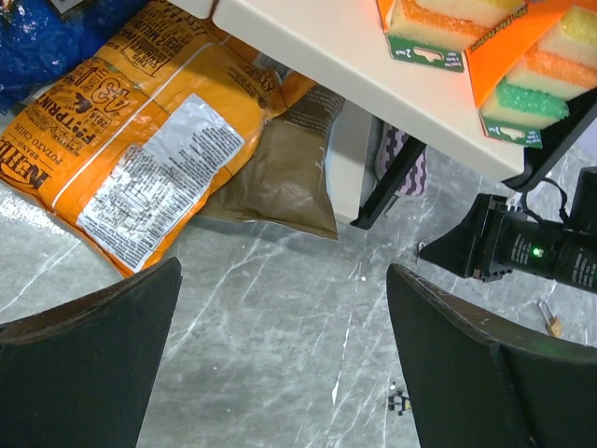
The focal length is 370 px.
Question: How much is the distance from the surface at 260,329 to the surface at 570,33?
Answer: Around 34.6 centimeters, point to point.

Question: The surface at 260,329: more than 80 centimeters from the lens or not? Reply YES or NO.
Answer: NO

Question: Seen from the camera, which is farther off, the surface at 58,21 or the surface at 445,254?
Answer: The surface at 445,254 sits farther back.

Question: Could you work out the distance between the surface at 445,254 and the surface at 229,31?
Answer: Somewhere around 37.2 centimeters.

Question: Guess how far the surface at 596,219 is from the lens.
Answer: The surface at 596,219 sits about 32.7 centimeters away.

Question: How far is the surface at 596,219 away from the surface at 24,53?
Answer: Estimated: 50.3 centimeters.

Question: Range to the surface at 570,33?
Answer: Close to 20.1 centimeters.

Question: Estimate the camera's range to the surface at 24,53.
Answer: 28.2 centimeters from the camera.

